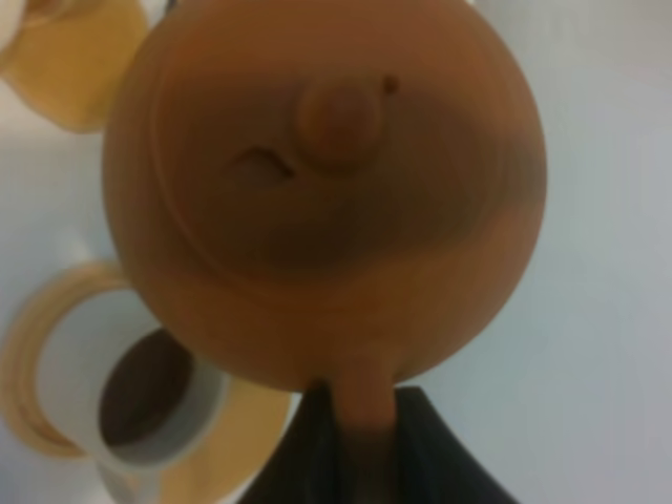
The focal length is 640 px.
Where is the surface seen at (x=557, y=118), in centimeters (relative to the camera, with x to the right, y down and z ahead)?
(13.2, -8.2, 38.8)

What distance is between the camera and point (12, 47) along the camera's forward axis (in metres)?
0.188

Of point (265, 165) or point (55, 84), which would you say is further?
point (55, 84)

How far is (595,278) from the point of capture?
1.305ft

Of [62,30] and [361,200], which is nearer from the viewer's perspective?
[361,200]

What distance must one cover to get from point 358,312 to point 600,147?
31.8cm

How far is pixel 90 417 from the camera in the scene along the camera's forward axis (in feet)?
0.633

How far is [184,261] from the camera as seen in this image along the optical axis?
116mm

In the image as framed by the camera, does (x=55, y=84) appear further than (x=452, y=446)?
Yes

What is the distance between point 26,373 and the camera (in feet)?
0.691

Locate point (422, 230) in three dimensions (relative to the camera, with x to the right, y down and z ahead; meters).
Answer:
(0.016, -0.004, 0.118)

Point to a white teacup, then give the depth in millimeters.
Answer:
[148, 403], 233 millimeters

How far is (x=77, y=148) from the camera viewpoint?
21.3cm

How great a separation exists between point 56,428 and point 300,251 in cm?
15.3

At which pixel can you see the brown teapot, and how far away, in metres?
[327,189], 0.118 metres

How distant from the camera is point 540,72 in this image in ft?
1.260

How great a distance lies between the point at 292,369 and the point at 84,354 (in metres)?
0.110

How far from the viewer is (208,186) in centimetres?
11.6

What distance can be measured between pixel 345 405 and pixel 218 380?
13.7 cm
